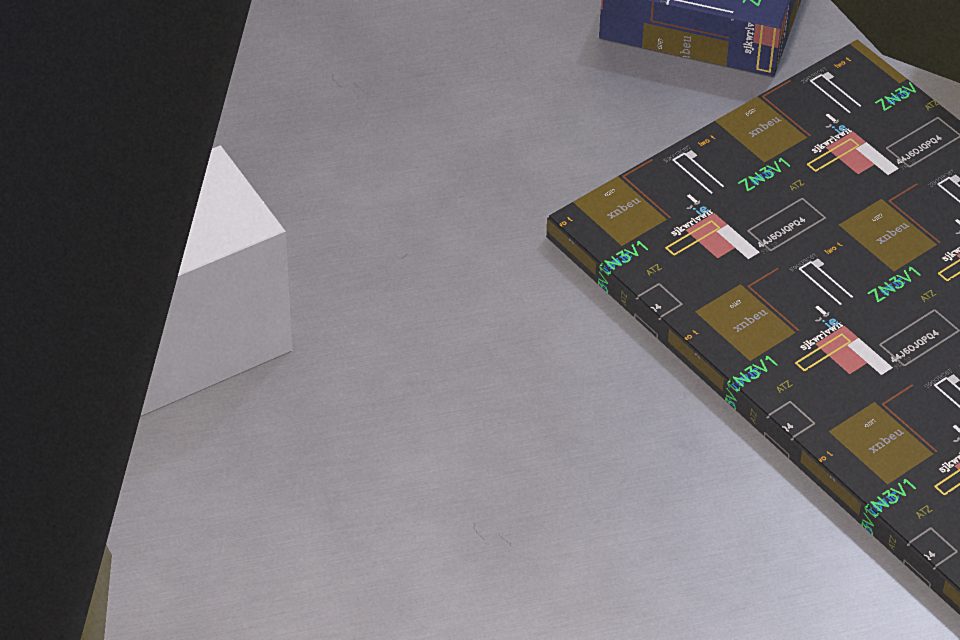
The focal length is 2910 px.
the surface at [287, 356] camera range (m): 1.109
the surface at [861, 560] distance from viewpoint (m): 1.048
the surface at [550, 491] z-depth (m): 1.067
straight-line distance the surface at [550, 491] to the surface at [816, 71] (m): 0.240
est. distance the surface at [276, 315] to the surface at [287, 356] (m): 0.024
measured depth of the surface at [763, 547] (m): 1.051
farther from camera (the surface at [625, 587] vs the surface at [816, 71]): surface at [816, 71]
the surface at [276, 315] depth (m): 1.091
